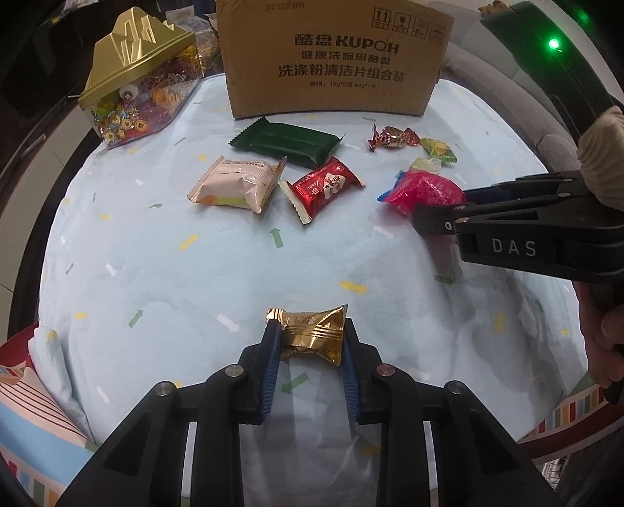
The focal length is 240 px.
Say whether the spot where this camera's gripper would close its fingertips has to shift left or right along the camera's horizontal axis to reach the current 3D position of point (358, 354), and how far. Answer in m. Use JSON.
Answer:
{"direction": "right", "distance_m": 0.020}

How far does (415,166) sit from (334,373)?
0.571ft

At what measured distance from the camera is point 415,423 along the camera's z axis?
5.3 centimetres

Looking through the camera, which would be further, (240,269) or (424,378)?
(240,269)

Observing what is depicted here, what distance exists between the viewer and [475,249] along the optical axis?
8.3cm

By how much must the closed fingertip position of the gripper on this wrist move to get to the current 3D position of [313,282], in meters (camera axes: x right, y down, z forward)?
(0.003, -0.024, 0.011)

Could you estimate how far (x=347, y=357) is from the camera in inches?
3.67

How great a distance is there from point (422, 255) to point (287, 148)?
13.4 centimetres

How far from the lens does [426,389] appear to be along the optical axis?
71mm

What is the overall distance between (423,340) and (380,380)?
2.70 inches

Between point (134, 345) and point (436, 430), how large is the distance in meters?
0.170

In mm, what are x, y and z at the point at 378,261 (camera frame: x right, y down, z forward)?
(44, -2, 149)

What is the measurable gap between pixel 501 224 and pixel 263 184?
0.133m

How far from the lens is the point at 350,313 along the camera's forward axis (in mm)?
134

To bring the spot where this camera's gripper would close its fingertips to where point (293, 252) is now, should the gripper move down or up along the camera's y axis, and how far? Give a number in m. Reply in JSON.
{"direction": "up", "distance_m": 0.043}

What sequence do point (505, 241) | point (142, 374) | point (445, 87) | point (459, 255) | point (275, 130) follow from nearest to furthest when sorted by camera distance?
point (505, 241) → point (142, 374) → point (459, 255) → point (275, 130) → point (445, 87)

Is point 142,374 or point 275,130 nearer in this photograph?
point 142,374

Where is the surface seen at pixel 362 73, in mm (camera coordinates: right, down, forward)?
(55, -197, 184)

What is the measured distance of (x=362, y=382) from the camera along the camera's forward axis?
0.246 ft

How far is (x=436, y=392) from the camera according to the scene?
0.069 metres

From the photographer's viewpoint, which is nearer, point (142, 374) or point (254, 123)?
point (142, 374)

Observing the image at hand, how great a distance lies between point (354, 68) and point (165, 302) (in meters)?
0.265

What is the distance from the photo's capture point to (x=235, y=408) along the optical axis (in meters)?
0.065

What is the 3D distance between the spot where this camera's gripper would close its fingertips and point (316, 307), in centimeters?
1.3

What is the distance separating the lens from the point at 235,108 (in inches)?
8.08

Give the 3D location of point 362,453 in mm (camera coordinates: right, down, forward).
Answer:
(29, 101, 97)

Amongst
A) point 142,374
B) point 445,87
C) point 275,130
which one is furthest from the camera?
point 445,87
